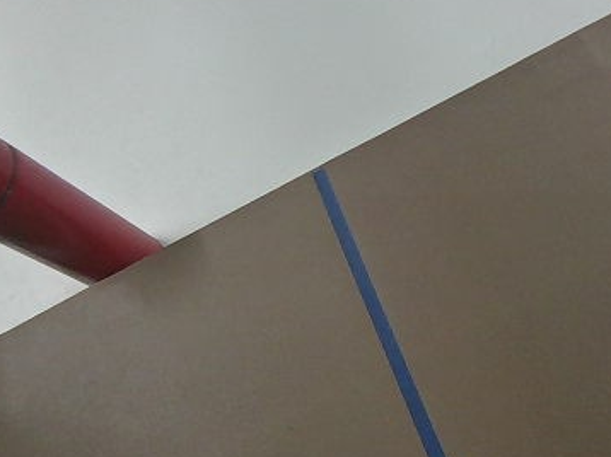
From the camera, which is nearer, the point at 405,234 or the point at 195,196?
the point at 405,234

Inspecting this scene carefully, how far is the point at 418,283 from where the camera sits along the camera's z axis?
52.1 cm

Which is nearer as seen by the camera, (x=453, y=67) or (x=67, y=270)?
(x=67, y=270)

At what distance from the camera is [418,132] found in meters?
0.563

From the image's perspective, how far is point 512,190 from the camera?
1.707 feet

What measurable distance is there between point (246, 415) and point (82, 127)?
0.410 metres

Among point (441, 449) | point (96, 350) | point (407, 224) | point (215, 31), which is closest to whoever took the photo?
point (441, 449)

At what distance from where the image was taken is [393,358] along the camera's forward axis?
0.508 meters

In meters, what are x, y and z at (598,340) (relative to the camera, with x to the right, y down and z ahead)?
(0.177, 0.067, 0.463)

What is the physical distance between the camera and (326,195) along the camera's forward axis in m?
0.572

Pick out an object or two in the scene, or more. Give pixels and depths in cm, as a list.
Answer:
- red tube [21, 210]: 57.0 cm

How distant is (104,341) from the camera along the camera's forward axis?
0.596 metres

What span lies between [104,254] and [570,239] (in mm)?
358

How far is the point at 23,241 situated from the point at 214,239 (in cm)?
13.4

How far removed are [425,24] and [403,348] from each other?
34.1 centimetres

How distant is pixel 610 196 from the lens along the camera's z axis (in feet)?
1.620

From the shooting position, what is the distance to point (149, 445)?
55.0cm

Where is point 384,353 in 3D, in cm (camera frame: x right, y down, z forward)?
(5.1, 8.2, 51.1)
